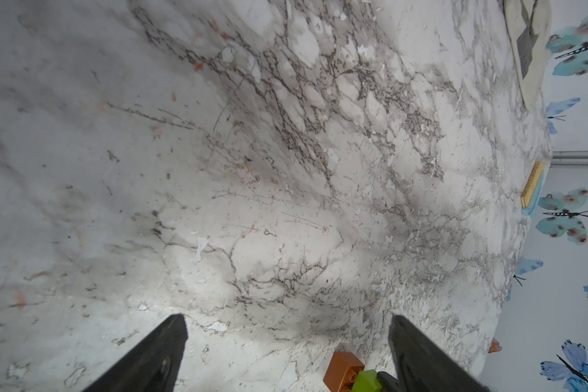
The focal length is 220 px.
To aim the arm at the lime green studded plastic brick, jog it 3 in to the right and 6 in down.
From the lens, the lime green studded plastic brick is about 8 in away.
